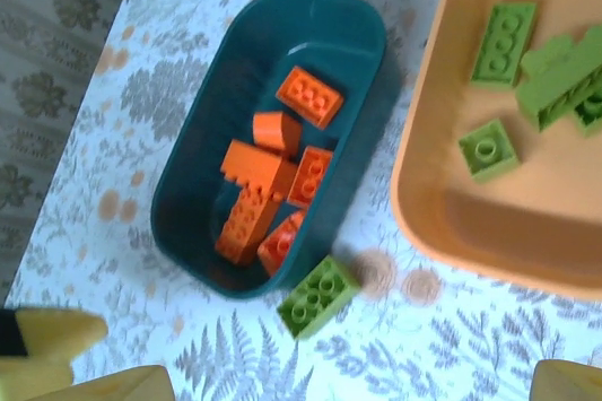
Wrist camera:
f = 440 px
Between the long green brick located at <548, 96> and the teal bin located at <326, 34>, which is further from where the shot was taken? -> The teal bin.
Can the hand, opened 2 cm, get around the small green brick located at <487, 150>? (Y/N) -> N.
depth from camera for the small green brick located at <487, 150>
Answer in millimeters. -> 306 mm.
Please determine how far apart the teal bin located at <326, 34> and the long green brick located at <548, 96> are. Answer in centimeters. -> 22.1 cm.
